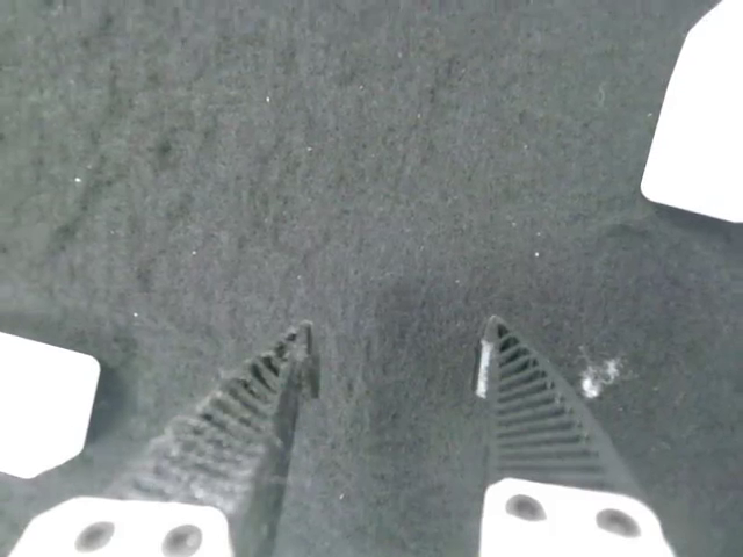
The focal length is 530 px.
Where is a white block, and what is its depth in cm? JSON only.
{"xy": [48, 382], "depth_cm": 14.5}
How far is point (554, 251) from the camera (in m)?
0.143
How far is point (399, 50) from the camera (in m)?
0.148
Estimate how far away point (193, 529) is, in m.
0.076
